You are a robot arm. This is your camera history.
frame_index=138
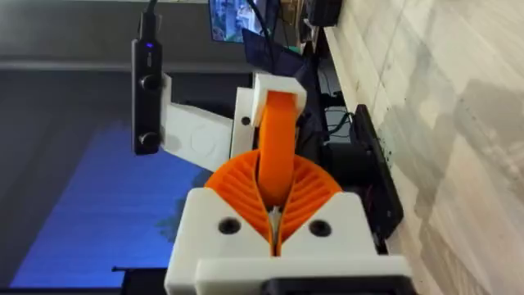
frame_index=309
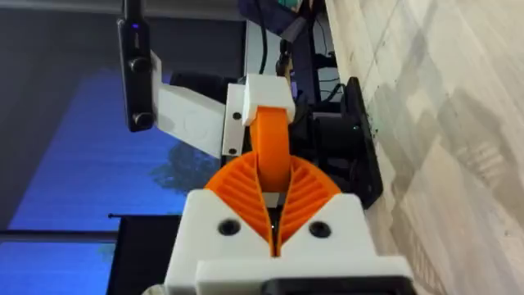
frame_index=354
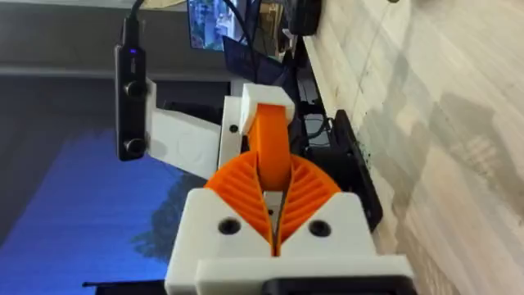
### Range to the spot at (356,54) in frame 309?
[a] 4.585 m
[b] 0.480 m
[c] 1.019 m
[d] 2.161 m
b

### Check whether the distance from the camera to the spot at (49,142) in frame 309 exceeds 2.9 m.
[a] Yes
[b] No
b

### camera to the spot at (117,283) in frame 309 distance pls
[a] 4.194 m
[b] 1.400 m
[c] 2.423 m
b

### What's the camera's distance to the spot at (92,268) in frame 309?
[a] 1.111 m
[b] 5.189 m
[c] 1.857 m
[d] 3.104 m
c

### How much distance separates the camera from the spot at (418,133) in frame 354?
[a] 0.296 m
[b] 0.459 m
a

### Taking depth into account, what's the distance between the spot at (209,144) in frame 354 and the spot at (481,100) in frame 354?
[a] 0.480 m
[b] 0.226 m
b

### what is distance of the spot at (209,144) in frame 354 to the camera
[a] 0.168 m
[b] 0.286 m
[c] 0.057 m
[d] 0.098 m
b

